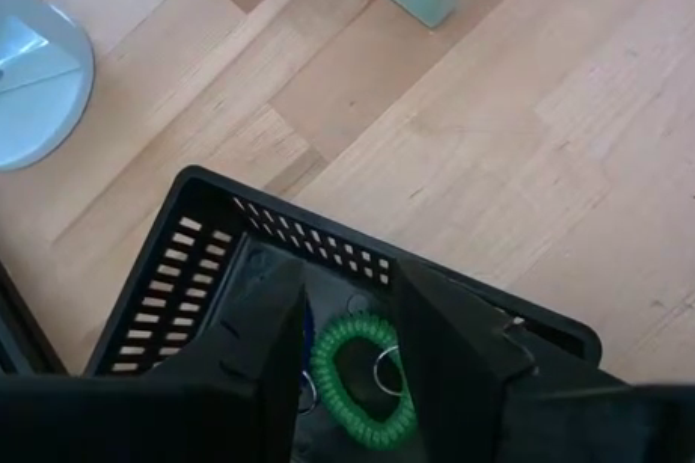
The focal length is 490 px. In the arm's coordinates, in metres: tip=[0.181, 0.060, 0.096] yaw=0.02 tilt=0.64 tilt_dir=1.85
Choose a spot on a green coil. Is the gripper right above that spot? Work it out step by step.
Green coil: pixel (380, 435)
Spot straight below the gripper: (374, 304)
Offset right in the picture ≈ 0.001 m
Offset up in the picture ≈ -0.051 m
Picture right, in the arm's axes = (cos(yaw), sin(yaw)) = (cos(0.02), sin(0.02)) = (1.000, 0.020)
Picture up, in the arm's axes = (-sin(yaw), cos(yaw)) = (-0.020, 1.000)
Move = offset right × picture right + offset up × picture up = 0.001 × (1.000, 0.020) + (-0.051) × (-0.020, 1.000) = (0.002, -0.051) m
Goal = tip + move = (0.181, 0.060) + (0.002, -0.051) = (0.183, 0.009) m
Distance to move = √(0.002² + (-0.051)²) = 0.051 m
Lined up (within 0.02 m)? 0.051 ≥ 0.02, so no
